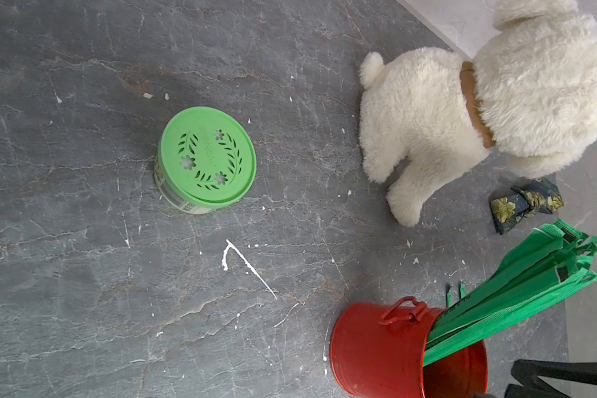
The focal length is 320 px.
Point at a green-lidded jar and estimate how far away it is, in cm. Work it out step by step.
Location: (208, 157)
Endpoints: (157, 152), (256, 171)
Apparent span = sqrt((256 - 157)**2 + (171 - 152)**2) = 101 px
Actual span ~ 6.8 cm
Depth = focal length * actual span / apparent span = 320 * 6.8 / 101 = 21.5 cm
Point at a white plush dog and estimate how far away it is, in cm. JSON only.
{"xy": [503, 102], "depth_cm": 28.7}
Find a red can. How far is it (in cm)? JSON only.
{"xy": [375, 356], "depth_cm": 27.5}
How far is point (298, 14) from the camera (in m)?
0.352
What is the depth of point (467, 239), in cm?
49.7
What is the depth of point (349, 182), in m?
0.368
